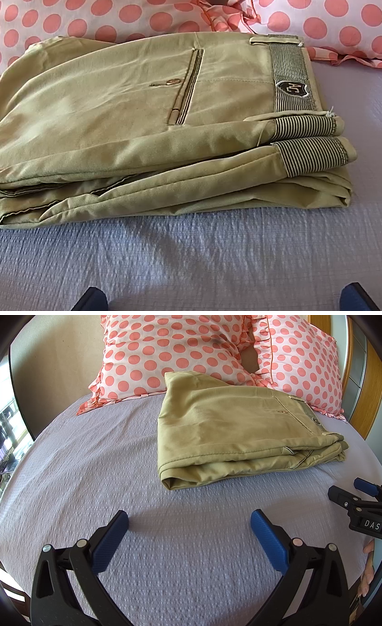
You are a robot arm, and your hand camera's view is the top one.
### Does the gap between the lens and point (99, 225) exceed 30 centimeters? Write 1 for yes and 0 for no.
0

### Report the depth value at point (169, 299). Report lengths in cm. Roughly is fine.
11 centimeters, roughly.

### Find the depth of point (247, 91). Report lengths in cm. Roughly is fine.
I'd say 19 centimeters.

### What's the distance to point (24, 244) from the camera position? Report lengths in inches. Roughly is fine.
Its depth is about 5 inches.

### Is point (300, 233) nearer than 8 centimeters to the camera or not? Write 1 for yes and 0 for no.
0

